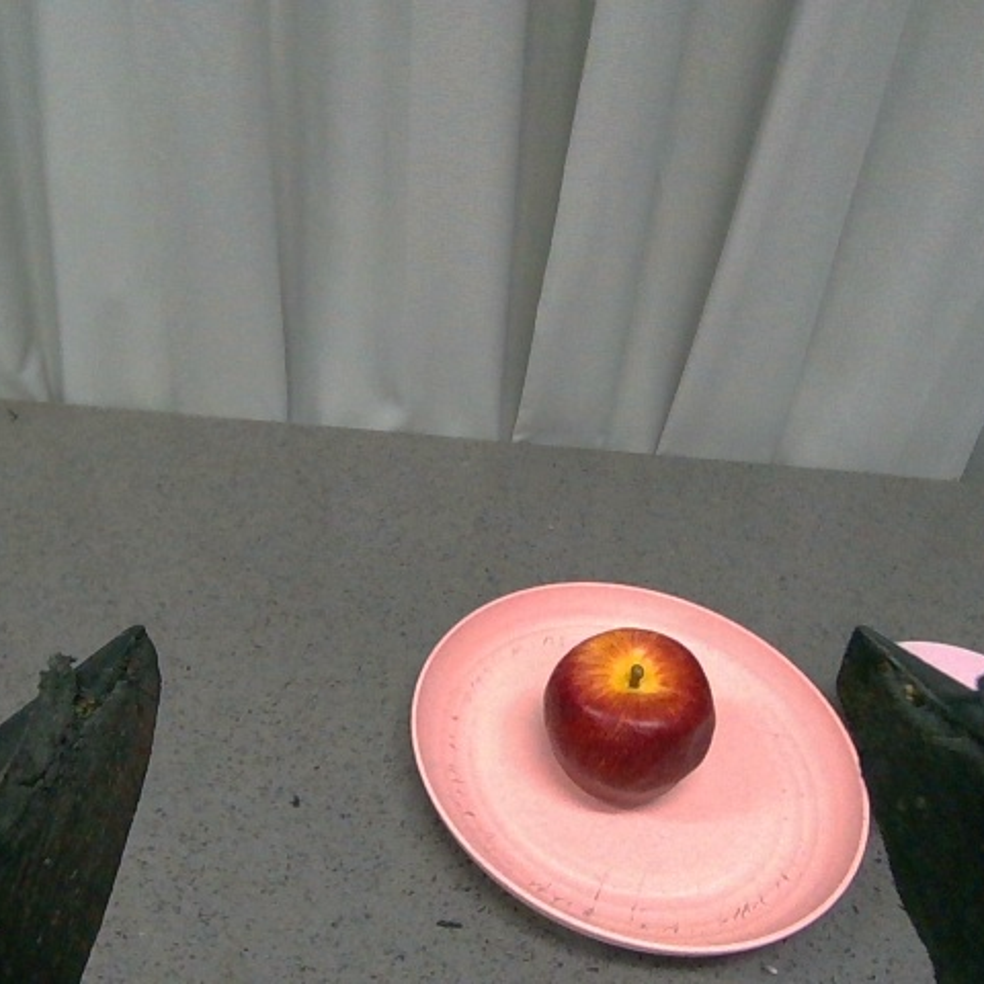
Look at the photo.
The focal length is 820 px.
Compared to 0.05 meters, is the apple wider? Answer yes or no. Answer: yes
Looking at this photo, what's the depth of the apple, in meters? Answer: 0.377 meters
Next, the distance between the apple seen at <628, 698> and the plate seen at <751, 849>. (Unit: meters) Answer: 0.101 meters
